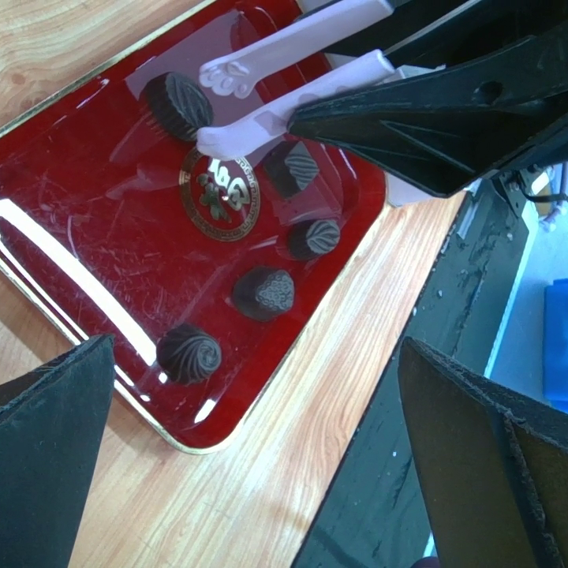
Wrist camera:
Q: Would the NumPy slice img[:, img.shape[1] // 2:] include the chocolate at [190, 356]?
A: No
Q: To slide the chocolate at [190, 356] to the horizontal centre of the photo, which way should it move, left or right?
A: Right
